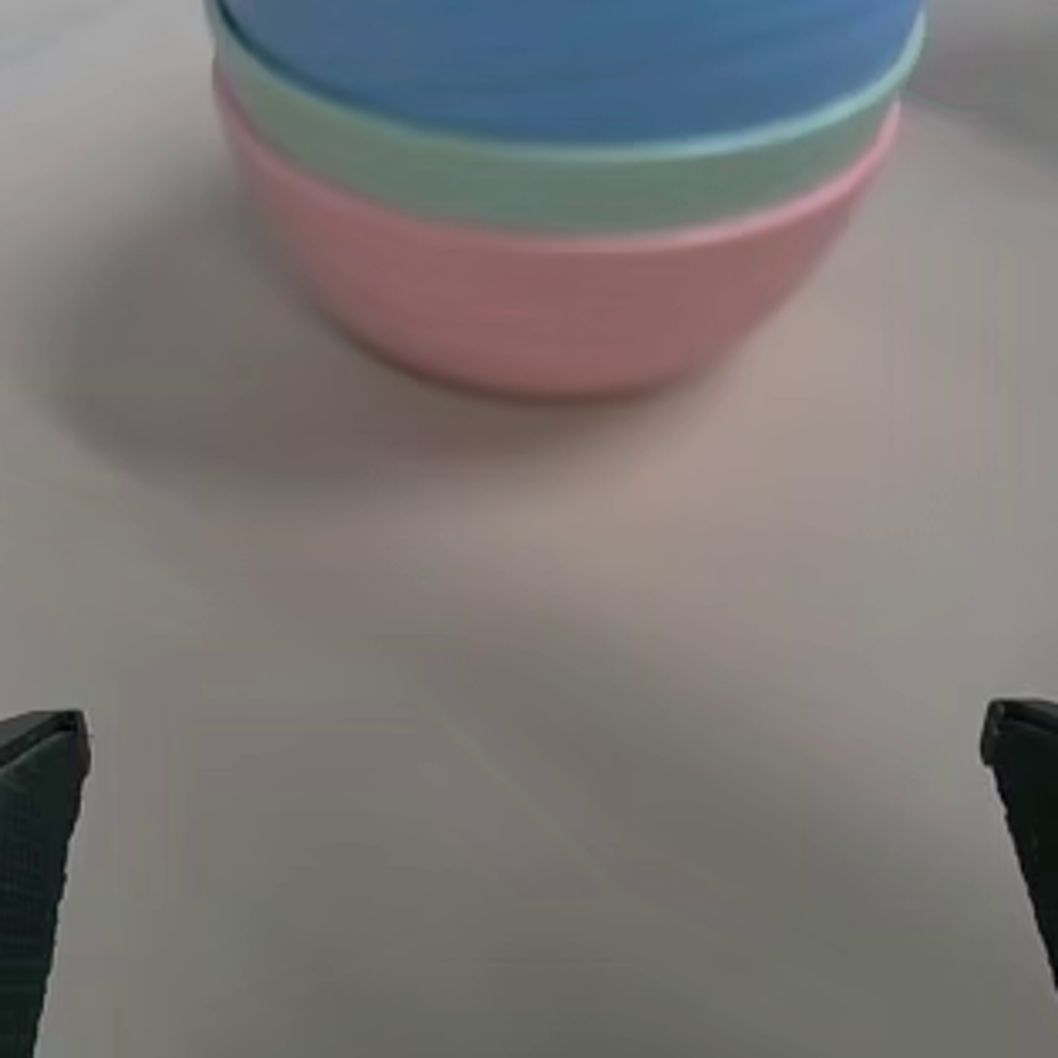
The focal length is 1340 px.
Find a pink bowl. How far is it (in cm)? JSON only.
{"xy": [503, 311], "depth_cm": 23.6}
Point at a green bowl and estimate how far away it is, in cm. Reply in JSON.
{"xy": [547, 190], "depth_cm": 21.1}
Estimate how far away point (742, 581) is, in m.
0.225
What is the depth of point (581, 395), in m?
0.257
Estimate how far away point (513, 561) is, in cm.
22.9
